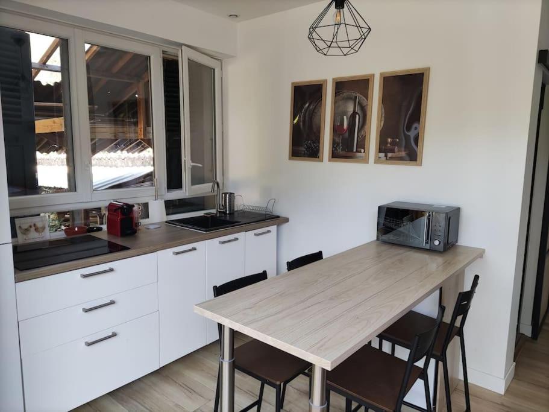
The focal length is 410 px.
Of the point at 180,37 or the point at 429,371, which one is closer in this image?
the point at 429,371

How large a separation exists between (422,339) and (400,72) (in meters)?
1.86

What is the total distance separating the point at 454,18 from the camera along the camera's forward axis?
249cm

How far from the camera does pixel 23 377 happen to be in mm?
1973

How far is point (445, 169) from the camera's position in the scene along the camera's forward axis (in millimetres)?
2604

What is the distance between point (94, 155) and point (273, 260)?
1628 mm

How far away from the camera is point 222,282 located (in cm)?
302

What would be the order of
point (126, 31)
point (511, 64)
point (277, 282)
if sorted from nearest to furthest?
1. point (277, 282)
2. point (511, 64)
3. point (126, 31)

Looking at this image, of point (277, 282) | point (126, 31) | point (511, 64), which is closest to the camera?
point (277, 282)

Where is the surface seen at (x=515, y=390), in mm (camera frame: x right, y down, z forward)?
(1531, 1171, 2582)

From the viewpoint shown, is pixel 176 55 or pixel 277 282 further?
pixel 176 55

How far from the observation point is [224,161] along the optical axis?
3.80m

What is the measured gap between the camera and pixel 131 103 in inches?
120

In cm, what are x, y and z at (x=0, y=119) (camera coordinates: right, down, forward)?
(-119, -38, 176)

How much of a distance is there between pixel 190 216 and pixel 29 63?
161cm

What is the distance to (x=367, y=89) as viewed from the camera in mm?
2883

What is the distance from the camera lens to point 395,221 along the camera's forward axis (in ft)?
8.50

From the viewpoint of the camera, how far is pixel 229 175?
3.82 m

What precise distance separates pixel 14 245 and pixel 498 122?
294 cm

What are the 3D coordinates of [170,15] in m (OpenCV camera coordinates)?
(-0.77, -1.39, 2.99)

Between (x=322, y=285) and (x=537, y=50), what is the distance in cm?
180

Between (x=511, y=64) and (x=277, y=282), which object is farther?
(x=511, y=64)

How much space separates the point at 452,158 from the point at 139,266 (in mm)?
2044
